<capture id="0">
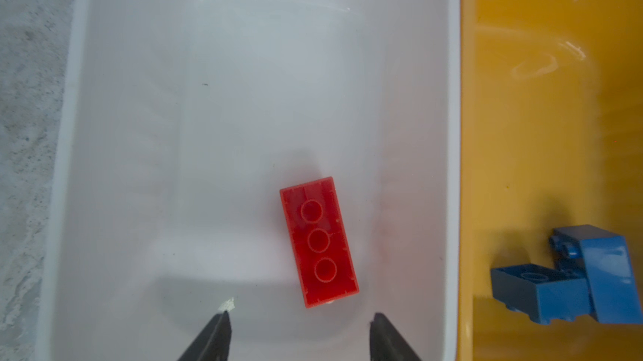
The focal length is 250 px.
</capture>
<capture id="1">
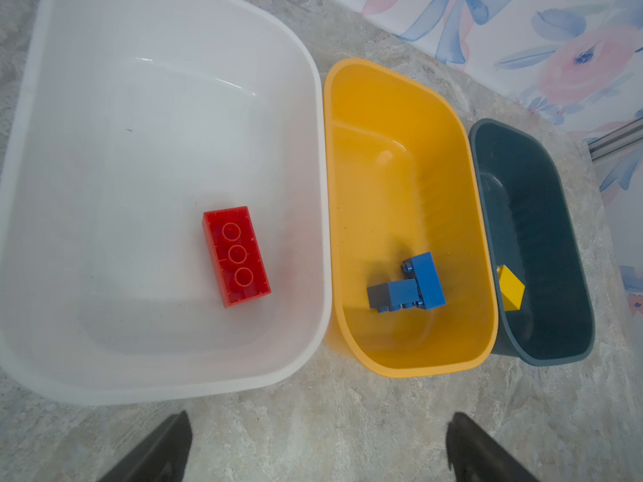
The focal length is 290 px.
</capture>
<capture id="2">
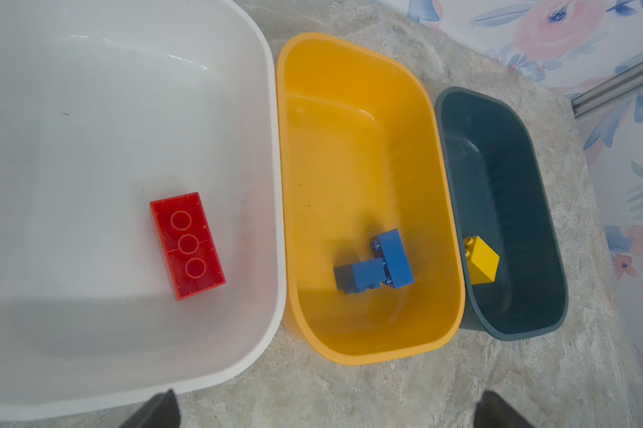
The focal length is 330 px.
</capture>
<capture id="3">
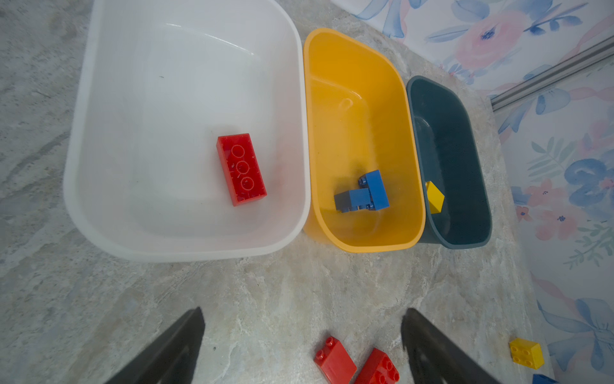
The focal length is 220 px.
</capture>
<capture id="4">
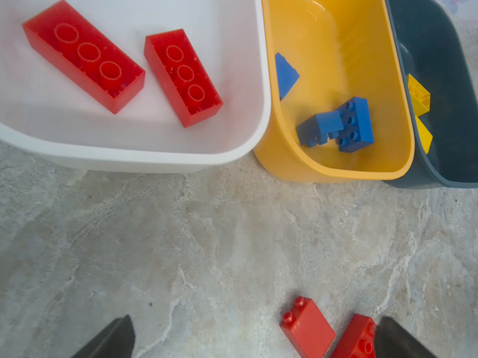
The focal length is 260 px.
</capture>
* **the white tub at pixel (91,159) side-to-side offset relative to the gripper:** 7.5 centimetres left
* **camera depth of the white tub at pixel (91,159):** 12.2 centimetres
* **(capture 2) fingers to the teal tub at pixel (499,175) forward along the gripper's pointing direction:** 34.0 centimetres
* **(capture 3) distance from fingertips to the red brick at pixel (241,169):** 15.6 centimetres
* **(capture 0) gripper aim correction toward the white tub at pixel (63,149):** 8.9 centimetres left; 5.6 centimetres up
